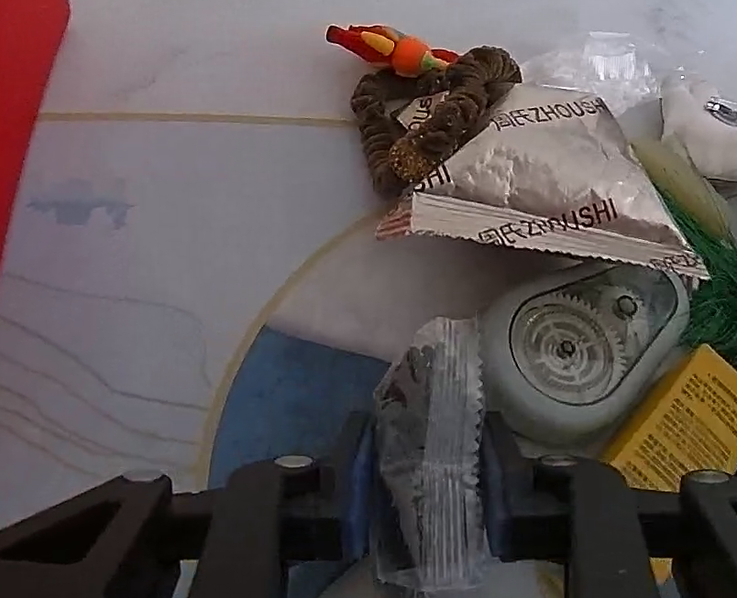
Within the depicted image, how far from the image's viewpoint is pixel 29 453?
17.2 cm

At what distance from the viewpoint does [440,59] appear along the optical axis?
25.1 centimetres

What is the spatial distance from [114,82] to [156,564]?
0.21 m

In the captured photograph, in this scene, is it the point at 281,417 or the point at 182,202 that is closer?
the point at 281,417

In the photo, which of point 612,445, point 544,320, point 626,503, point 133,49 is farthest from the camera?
point 133,49

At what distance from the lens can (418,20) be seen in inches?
11.19

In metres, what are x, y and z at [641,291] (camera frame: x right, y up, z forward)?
(0.089, 0.002, 0.212)

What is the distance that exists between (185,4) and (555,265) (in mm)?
188

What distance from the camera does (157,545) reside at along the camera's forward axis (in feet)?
0.29

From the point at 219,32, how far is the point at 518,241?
0.16 m

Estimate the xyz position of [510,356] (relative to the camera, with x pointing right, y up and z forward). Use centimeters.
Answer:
(4.0, -1.7, 19.3)

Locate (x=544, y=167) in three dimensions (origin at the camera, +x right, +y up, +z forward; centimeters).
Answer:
(4.9, 3.7, 18.4)

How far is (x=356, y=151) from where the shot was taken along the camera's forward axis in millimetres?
241

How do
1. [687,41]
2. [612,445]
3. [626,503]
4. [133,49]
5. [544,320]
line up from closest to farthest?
[626,503] → [612,445] → [544,320] → [133,49] → [687,41]

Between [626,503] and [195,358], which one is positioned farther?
[195,358]

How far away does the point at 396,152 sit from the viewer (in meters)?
0.21

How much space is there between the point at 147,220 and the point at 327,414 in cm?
8.6

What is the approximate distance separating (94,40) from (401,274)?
0.16 meters

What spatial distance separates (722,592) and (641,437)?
103 mm

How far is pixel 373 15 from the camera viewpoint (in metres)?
0.28

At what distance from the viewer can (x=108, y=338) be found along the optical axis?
0.19 meters

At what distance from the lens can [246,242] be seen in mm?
216
